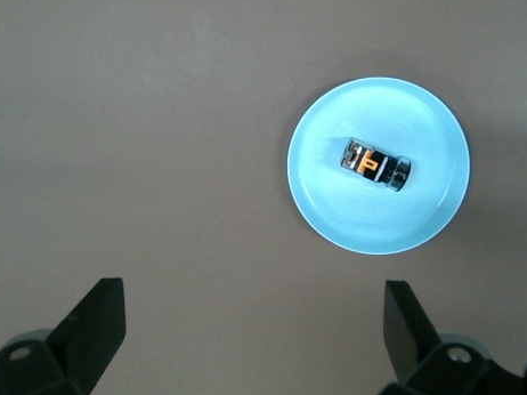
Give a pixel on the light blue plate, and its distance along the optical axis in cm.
column 329, row 200, 48.2 cm
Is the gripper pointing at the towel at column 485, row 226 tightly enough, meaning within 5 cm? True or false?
not in this picture
